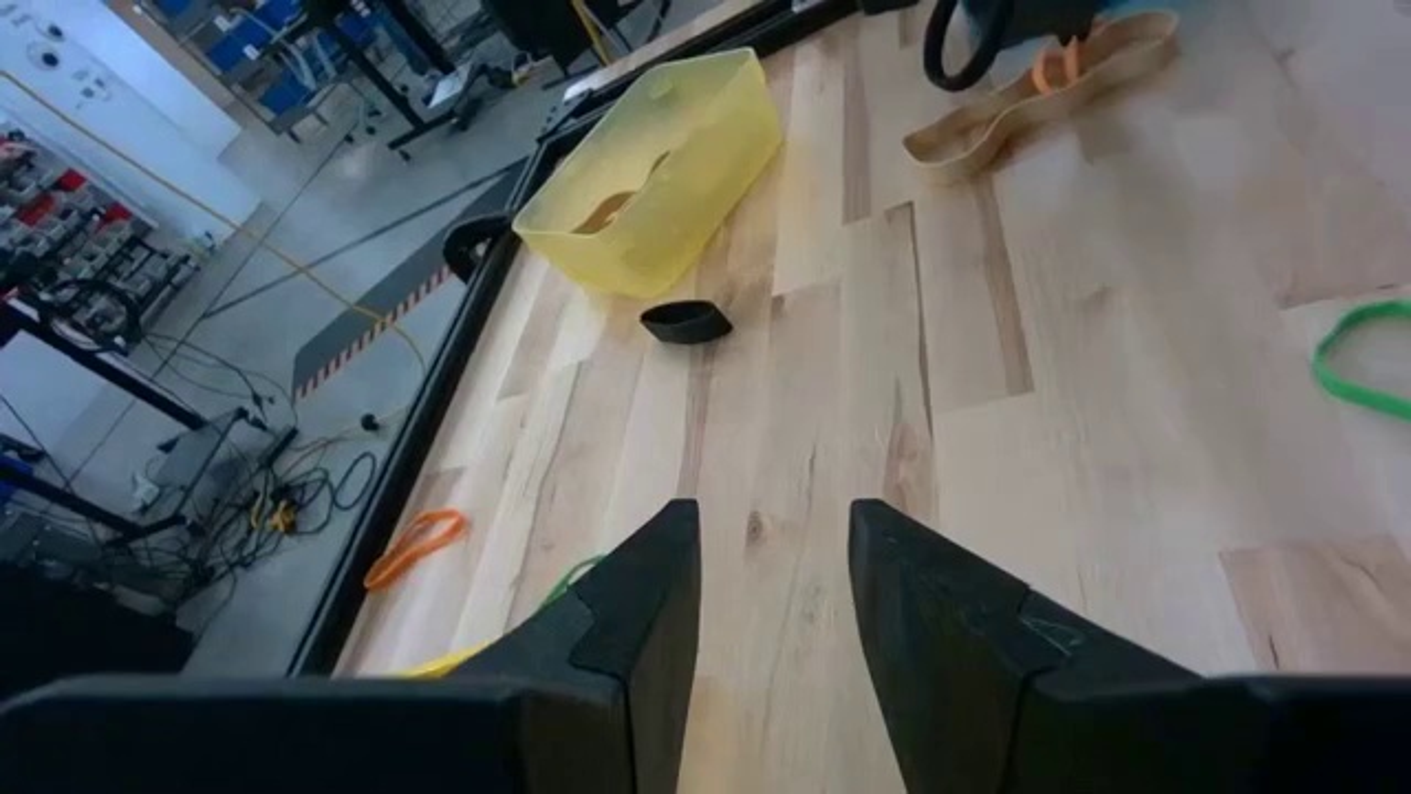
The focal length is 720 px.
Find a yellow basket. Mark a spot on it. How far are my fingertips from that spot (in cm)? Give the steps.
Where the fingertips would meet: pixel (778, 528), depth ~ 11.0 cm
Yellow basket: pixel (625, 212), depth ~ 45.2 cm
Ahead = object depth - fingertip depth = 45.2 - 11.0 = 34.2 cm
Right of the fingertips ~ -6.5 cm
Down from the fingertips ~ -14.0 cm
Straight-line distance = sqrt(ahead**2 + right**2 + down**2) = sqrt(34.2**2 + (-6.5)**2 + (-14.0)**2) = 37.5 cm
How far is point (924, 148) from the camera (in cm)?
42.5
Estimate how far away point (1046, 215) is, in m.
0.351
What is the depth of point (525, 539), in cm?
40.6
